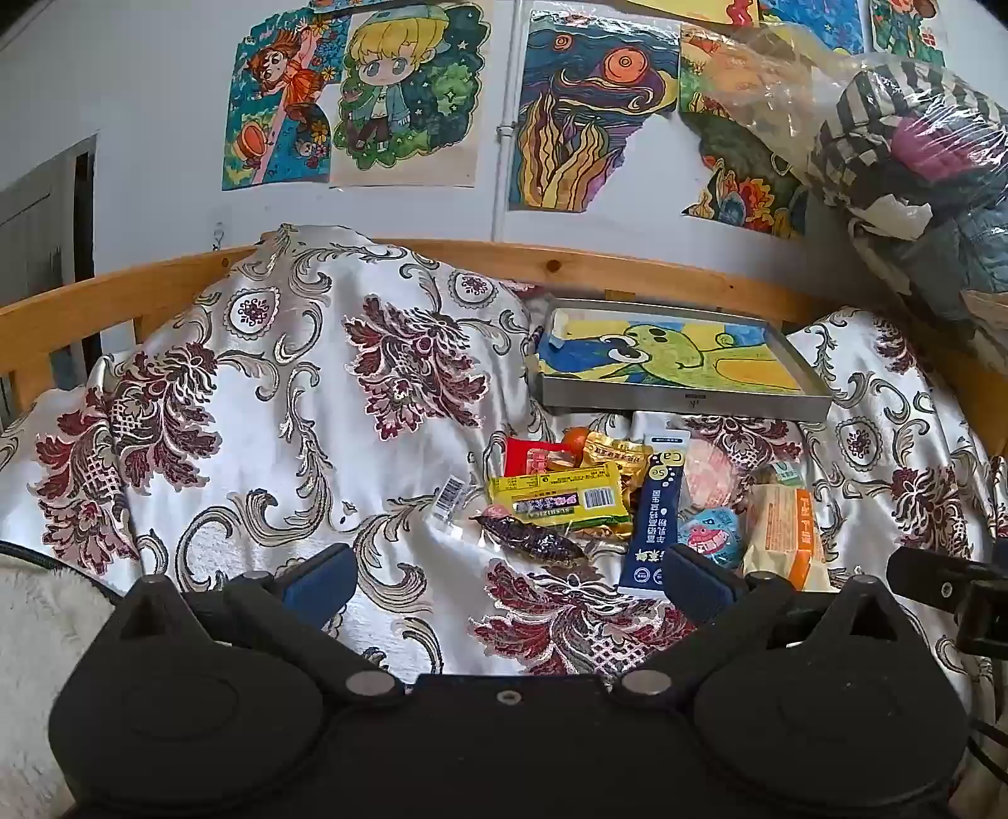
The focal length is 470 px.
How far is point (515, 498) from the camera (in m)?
0.384
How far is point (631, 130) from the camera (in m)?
0.641
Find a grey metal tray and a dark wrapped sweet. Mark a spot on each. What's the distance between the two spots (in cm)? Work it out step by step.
Grey metal tray: at (686, 403), depth: about 49.3 cm
Dark wrapped sweet: at (536, 538), depth: about 35.2 cm
Gap in the image plane: about 20.7 cm
Depth gap = 49.3 - 35.2 = 14.1 cm
Straight-line distance = sqrt(gap in the image plane^2 + depth gap^2) = sqrt(20.7^2 + 14.1^2) = 25.0 cm
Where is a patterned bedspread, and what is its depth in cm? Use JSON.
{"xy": [302, 403], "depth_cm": 39.1}
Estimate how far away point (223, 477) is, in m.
0.302
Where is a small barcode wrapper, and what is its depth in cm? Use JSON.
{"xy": [449, 497], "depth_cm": 37.4}
